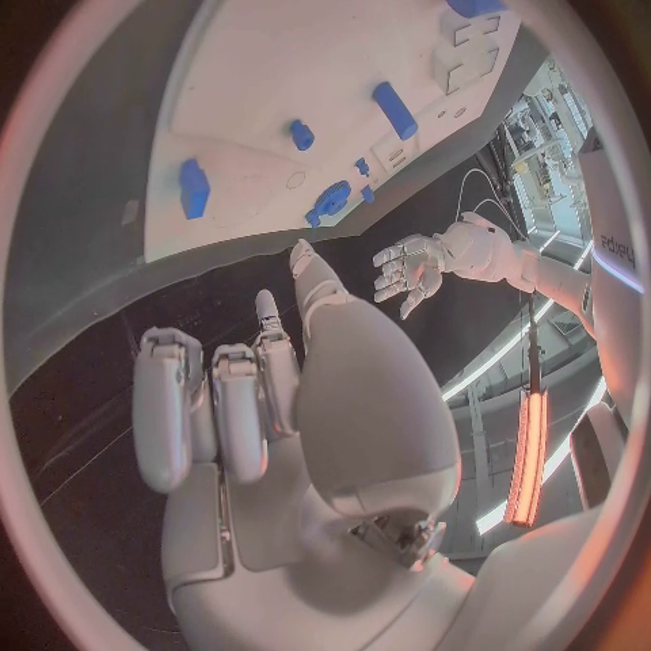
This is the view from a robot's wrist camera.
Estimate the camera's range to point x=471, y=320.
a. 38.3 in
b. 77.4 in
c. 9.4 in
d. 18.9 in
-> a.
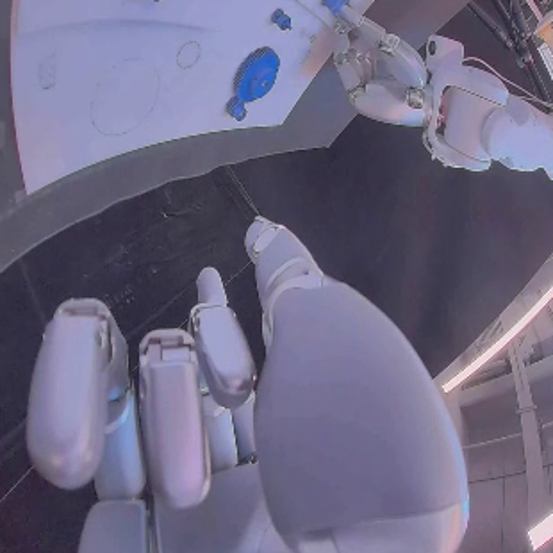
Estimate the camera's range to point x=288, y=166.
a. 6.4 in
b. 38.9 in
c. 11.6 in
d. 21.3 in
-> b.
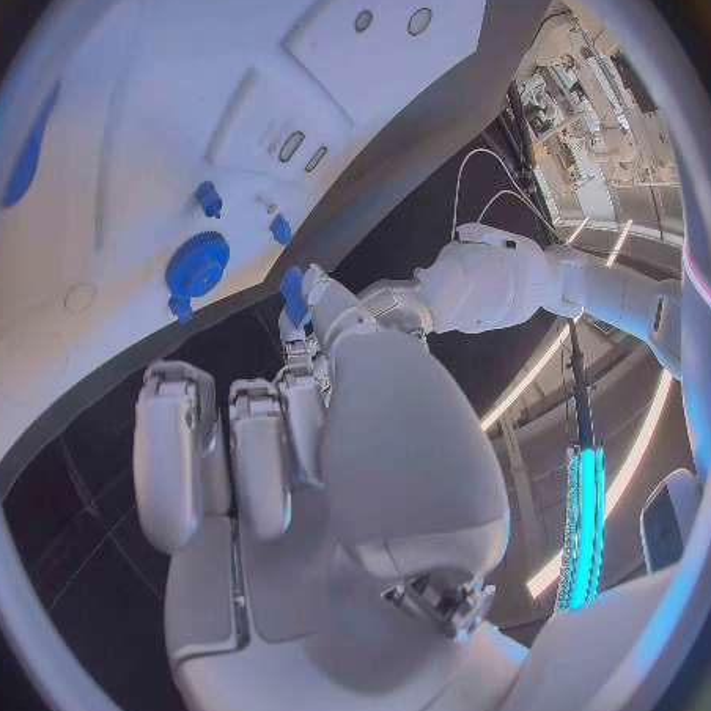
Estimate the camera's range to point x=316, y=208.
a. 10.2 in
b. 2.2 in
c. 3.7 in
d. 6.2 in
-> a.
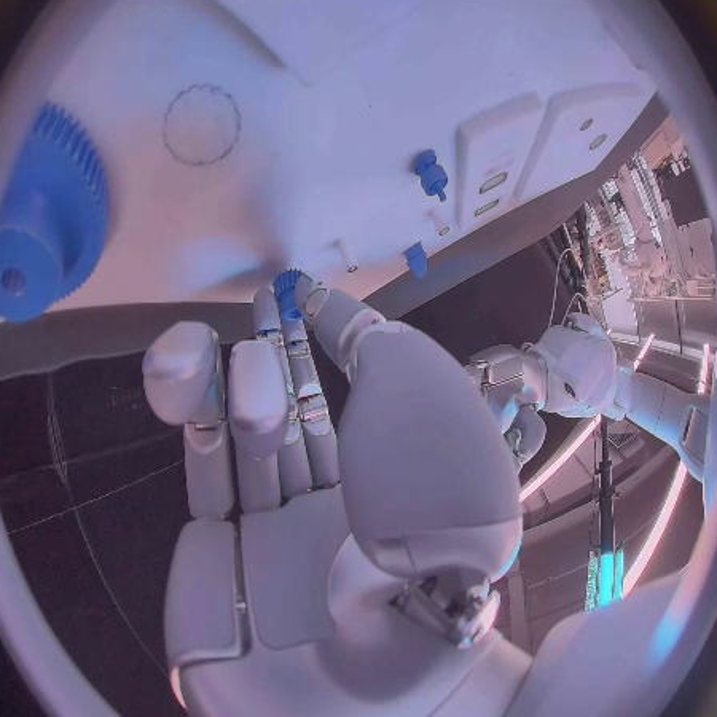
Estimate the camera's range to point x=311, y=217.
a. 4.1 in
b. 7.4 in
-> a.
